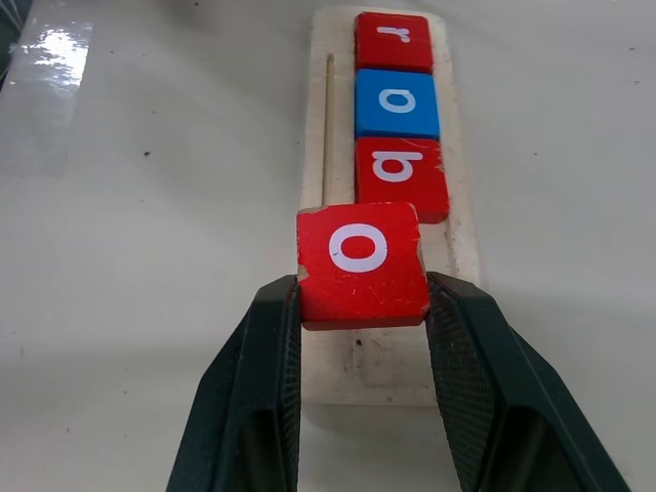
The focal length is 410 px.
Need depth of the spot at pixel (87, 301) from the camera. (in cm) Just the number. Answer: 12.5
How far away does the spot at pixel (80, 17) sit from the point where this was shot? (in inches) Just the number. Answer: 7.0
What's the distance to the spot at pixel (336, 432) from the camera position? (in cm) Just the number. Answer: 11.1
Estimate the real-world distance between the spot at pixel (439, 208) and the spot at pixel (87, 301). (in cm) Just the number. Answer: 11.7
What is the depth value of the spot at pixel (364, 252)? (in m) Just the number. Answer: 0.095
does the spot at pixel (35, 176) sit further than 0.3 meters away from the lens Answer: No
